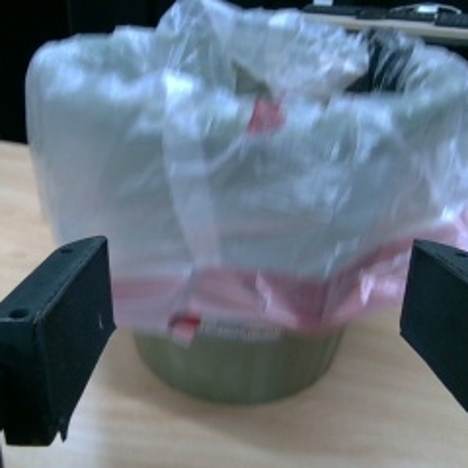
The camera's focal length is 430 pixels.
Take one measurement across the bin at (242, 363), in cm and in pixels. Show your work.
Real size ~ 12.8 cm
Opposite edges: (144, 359), (329, 367)
Size in pixels = sqrt((329 - 144)**2 + (367 - 359)**2) = 185 px
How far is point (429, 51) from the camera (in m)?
0.243
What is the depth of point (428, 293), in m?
0.090
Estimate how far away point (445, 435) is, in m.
0.265
